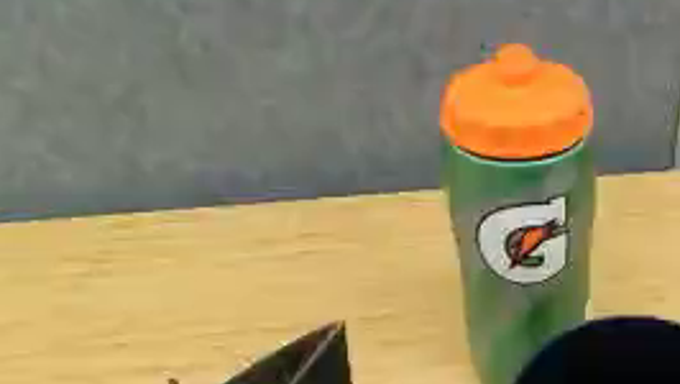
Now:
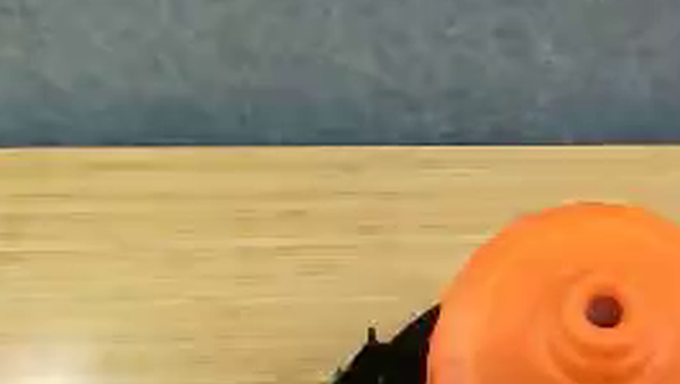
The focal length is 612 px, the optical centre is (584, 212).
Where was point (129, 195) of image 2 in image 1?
[189, 233]
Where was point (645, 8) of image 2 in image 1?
hidden
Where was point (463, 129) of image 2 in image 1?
[429, 186]
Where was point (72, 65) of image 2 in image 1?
[160, 151]
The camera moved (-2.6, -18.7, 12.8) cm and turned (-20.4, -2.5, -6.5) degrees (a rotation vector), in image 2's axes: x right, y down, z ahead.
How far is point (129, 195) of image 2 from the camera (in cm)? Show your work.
Match in image 1: (189, 233)
Lens distortion: small
Without the rotation = (189, 233) rotated by (20.4, 2.5, 6.5) degrees = (214, -36)
Parallax in y = -36 − 195 = -231 px
Pixels from centre = -36 − 212 = -248 px
Depth = (focal length × move down − pixels from centre × move ahead) / parallax = (612 × (-18.7) − (-248) × 12.8) / (-231) = (-11444.4 − (-3174.4)) / (-231) = -8270 / (-231) = 35.8 cm
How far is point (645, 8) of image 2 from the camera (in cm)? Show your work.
Match in image 1: hidden, so can't triangulate
Estimated depth ≈ 34.2 cm
